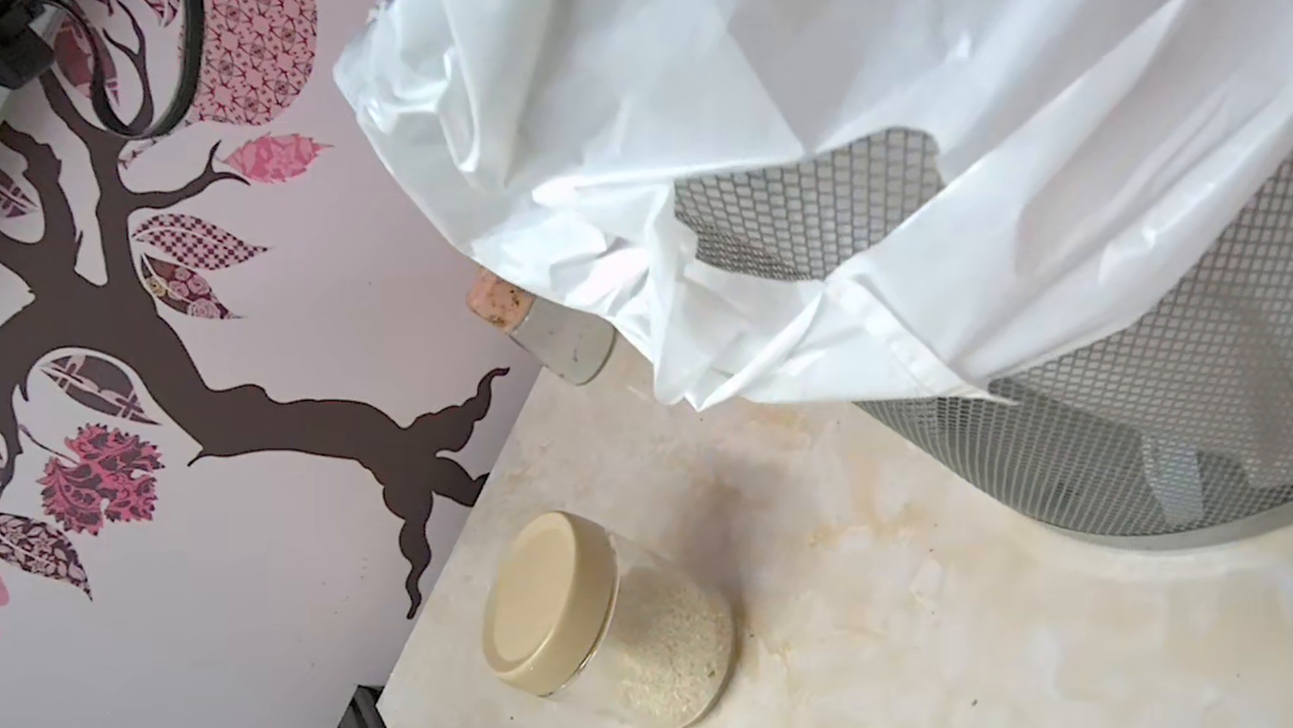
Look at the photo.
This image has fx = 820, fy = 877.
The jar at <607, 632> appears at a camera distance of 0.386 m.
As the crow flies, the beige lid at <558, 571> to the jar at <607, 632> is 0.036 m.
The physical length of the jar at <607, 632> comes to roughly 0.127 m.
The distance between the lens and the beige lid at <558, 571> is 0.391 m.
